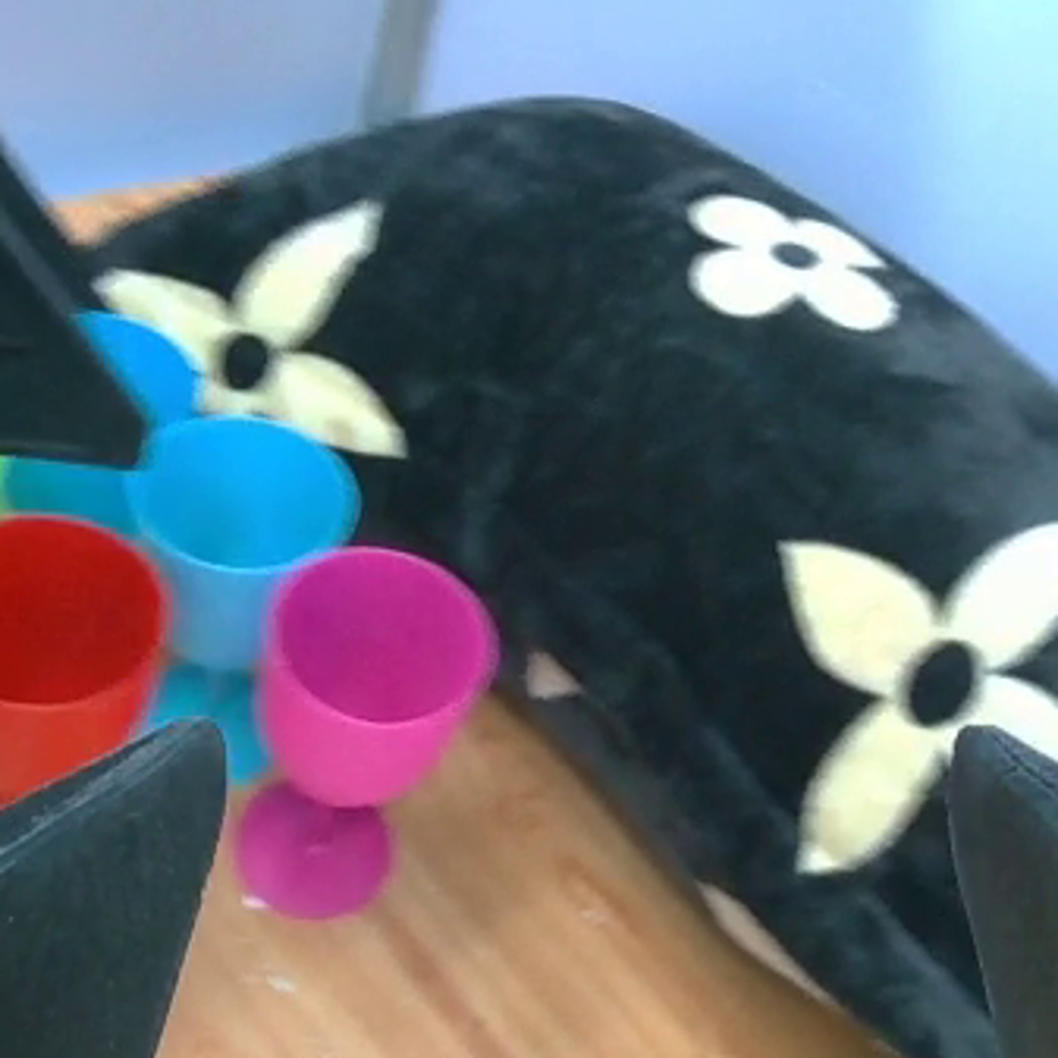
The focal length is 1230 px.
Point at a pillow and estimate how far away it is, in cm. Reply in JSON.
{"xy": [786, 532], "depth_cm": 50.5}
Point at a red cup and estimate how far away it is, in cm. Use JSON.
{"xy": [39, 616], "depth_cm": 45.6}
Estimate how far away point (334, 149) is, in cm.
61.2
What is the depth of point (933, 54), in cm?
69.3
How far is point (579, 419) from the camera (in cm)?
53.3
